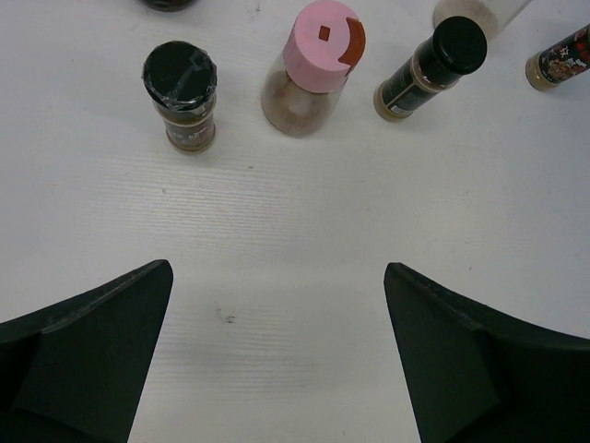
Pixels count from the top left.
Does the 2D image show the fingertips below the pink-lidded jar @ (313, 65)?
Yes.

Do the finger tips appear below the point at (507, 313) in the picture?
No.

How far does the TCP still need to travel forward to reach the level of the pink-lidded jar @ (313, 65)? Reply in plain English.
Along the tool axis, the pink-lidded jar @ (313, 65) sits beyond the tool tip by 130 millimeters.

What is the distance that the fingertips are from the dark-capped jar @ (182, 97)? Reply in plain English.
The dark-capped jar @ (182, 97) sits 116 millimeters from the gripper's fingertips.

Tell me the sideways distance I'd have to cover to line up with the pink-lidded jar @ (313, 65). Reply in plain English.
The left-right offset of the pink-lidded jar @ (313, 65) with respect to the end effector is 19 millimeters to the right.

